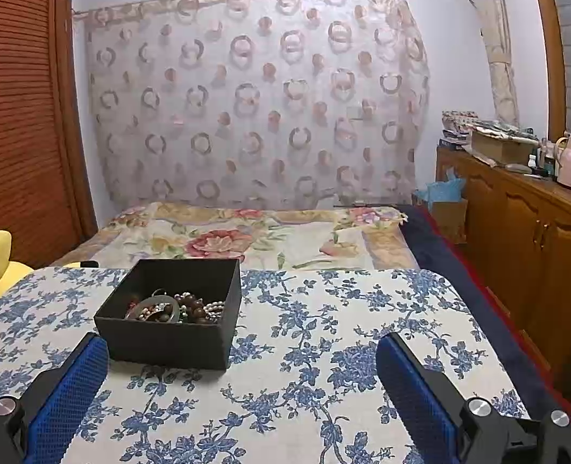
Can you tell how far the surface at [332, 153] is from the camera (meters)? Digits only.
2.14

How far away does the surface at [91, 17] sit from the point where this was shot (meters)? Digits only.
1.71

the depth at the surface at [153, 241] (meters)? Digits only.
1.24

